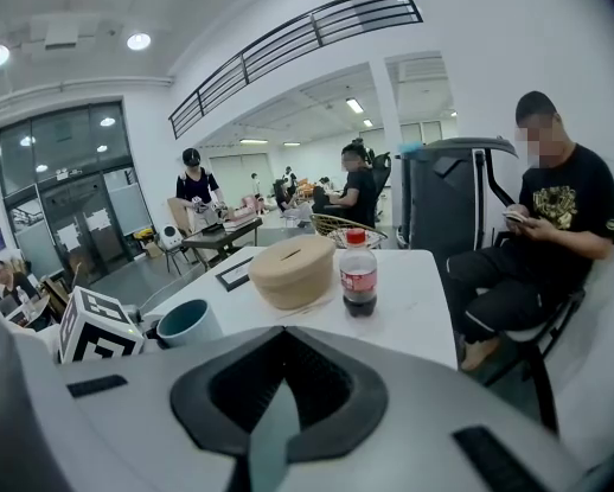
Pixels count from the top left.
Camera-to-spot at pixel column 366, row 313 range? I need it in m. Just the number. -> 0.31
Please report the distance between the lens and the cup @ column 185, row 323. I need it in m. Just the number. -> 0.23
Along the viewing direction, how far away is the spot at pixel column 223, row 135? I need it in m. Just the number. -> 4.03
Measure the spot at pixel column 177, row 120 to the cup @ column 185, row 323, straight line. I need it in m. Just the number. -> 6.00
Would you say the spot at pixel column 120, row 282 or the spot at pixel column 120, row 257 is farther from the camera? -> spot at pixel column 120, row 257
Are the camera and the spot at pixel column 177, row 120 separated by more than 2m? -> Yes
